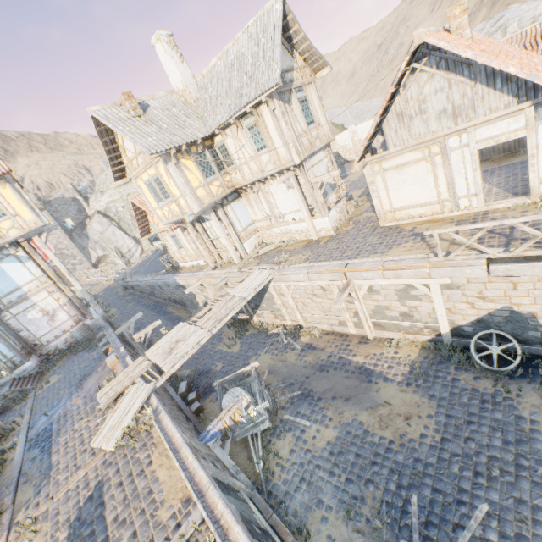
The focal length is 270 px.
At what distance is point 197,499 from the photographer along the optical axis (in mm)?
5359

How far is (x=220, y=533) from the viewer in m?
4.70

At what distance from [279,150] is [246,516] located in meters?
12.9

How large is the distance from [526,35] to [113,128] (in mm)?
21236

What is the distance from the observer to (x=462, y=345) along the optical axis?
9.16m

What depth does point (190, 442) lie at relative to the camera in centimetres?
832

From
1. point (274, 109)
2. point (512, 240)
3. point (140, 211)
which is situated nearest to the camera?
point (512, 240)

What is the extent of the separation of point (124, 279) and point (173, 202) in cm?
1717

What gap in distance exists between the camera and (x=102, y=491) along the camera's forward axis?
663cm

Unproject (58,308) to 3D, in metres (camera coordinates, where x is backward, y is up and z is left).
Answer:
(-16.67, -2.32, 13.10)

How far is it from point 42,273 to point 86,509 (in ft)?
47.6

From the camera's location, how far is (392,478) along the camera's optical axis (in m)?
7.07

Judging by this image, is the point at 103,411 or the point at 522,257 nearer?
the point at 522,257

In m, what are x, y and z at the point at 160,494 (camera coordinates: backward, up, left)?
(-5.89, -4.85, 2.40)

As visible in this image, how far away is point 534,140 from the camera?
804 centimetres

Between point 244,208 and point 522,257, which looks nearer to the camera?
point 522,257

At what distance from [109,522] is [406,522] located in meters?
6.64

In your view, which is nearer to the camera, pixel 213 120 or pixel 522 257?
pixel 522 257

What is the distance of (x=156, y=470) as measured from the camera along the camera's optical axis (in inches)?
255

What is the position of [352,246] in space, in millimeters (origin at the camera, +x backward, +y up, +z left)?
(-12000, 1106, -3619)

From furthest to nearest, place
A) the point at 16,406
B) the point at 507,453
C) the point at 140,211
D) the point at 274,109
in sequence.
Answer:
the point at 140,211
the point at 16,406
the point at 274,109
the point at 507,453

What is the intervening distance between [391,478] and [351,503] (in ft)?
4.08

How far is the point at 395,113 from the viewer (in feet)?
31.3
